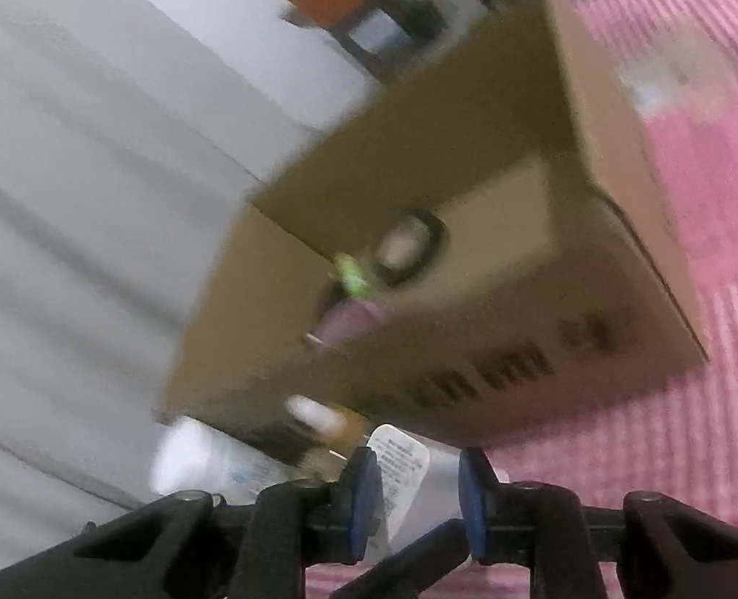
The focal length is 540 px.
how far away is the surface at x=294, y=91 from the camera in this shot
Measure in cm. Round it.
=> Roughly 154 centimetres from the viewpoint.
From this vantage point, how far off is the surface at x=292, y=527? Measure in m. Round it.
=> Depth: 0.08 metres.
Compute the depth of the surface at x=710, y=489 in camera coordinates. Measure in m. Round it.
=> It's about 0.18 metres away.
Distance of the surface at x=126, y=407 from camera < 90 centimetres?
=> no
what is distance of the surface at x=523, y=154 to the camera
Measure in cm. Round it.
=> Somewhere near 39 centimetres.
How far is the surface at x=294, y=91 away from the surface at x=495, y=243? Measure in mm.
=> I'd say 1346 millimetres.
